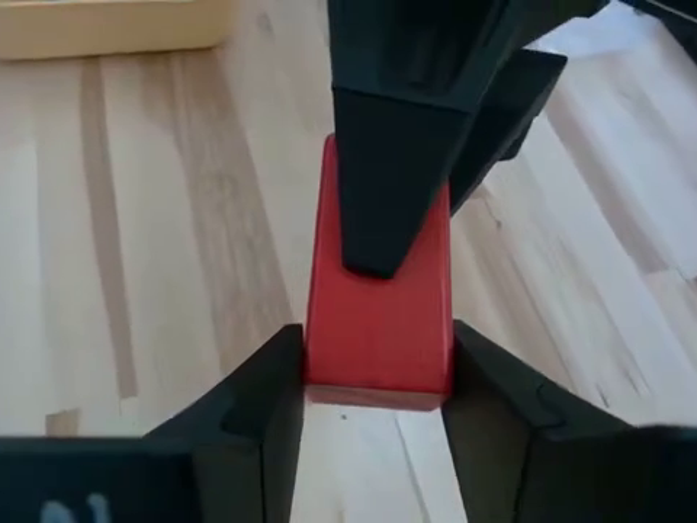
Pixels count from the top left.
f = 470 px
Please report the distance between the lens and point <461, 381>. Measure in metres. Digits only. 0.081
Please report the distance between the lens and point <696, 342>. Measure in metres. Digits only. 0.346
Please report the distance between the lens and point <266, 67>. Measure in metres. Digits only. 0.367
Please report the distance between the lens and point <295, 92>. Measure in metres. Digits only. 0.363
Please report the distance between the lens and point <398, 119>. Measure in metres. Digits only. 0.097
